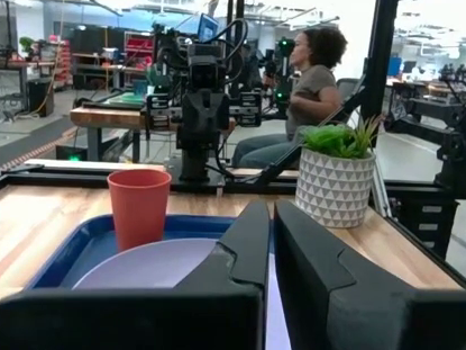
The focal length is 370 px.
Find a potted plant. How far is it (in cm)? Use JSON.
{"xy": [337, 163], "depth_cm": 59.1}
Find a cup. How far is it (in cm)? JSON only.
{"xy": [127, 193], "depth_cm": 44.3}
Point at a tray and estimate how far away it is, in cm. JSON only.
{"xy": [88, 247], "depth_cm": 50.1}
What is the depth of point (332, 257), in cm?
6.9
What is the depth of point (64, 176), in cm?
71.7
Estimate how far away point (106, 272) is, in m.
0.39
